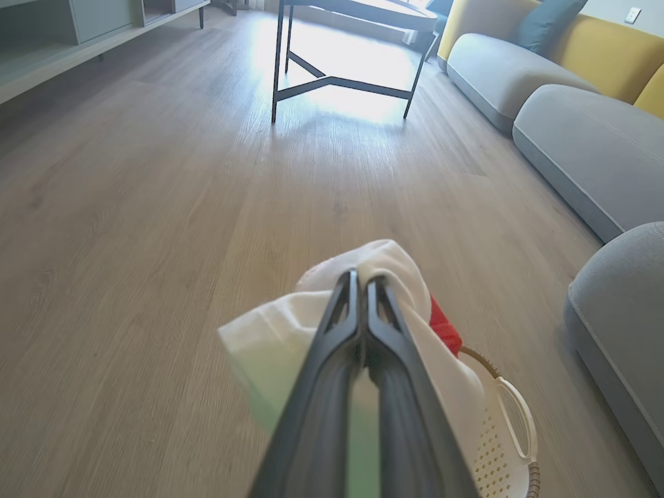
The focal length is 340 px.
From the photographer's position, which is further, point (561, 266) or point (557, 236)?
point (557, 236)

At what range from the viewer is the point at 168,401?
0.563 metres

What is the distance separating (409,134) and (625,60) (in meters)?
1.308

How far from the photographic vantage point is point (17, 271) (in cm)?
69.9

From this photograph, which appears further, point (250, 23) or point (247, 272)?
point (250, 23)

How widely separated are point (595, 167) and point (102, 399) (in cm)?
148.7

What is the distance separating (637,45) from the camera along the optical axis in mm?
1513

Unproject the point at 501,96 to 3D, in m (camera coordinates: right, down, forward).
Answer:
(0.915, -0.833, 1.712)

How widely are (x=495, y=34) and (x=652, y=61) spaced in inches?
47.39

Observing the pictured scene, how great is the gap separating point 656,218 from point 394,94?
113.8 centimetres

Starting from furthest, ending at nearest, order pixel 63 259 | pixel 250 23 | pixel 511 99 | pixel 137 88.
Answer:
pixel 250 23 > pixel 511 99 > pixel 137 88 > pixel 63 259

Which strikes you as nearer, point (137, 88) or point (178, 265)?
point (178, 265)

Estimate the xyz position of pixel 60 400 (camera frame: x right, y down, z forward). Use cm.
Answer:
(-40.6, 22.7, 54.7)

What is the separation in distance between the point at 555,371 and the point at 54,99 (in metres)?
1.688

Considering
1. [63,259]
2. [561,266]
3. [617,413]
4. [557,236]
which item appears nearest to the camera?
[617,413]

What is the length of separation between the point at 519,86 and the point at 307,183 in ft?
4.358

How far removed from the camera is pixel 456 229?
101.6cm

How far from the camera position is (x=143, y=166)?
1.000 metres

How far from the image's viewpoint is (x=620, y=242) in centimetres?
59.4

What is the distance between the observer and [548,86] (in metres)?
1.423

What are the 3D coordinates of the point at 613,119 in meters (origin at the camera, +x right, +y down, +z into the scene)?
(1.039, -0.481, 1.102)

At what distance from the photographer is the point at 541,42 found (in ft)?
6.785

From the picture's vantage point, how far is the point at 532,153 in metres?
1.435
